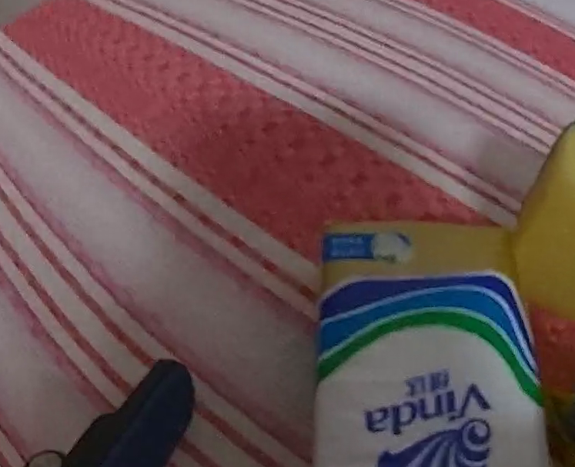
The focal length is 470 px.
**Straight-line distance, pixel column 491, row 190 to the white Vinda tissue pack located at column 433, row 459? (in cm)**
I'd say 12.5 centimeters.

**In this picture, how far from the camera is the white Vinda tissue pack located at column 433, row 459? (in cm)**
8.8 centimeters, roughly.

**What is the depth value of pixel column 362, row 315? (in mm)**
111 millimeters, roughly.

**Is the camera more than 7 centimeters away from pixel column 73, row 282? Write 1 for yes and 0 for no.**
1

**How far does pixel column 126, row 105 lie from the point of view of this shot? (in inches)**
Estimated at 8.2 inches.

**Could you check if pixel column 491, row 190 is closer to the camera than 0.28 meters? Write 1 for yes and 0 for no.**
1

